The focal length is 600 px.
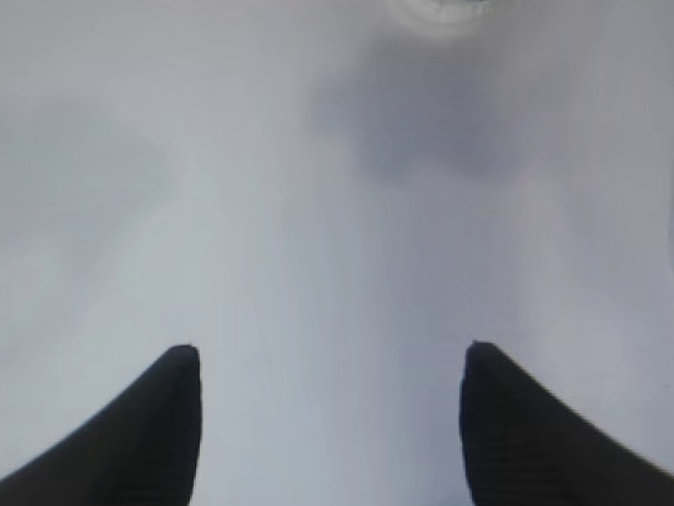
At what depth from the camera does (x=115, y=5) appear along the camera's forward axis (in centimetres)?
25.3

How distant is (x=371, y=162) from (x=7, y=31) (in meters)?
0.165

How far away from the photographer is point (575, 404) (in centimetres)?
28.7

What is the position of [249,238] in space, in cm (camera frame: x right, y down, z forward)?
(-3.9, -0.7, 26.6)

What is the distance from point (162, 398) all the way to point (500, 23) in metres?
0.237

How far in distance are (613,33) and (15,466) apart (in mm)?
327

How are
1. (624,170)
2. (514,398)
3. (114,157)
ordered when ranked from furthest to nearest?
1. (624,170)
2. (114,157)
3. (514,398)

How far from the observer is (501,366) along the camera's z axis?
0.107 meters

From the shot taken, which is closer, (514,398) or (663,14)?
(514,398)

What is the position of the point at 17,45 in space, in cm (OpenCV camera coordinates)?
(-13.5, -8.8, 25.1)

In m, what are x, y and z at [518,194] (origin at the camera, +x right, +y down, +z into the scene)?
(0.083, -0.027, 0.276)

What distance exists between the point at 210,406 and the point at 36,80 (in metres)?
0.160

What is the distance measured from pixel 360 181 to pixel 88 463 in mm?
204

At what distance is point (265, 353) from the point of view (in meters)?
0.271

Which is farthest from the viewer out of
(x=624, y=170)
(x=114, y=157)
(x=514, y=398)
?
(x=624, y=170)

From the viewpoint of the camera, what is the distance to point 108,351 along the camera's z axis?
264 millimetres

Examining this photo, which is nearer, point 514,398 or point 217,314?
point 514,398

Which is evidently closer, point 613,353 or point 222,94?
point 222,94

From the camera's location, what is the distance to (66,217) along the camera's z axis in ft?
0.847

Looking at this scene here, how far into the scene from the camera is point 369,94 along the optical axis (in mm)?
266

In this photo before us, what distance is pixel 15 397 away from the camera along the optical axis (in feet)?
0.861

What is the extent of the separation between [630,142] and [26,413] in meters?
0.295

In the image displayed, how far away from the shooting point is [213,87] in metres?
0.260
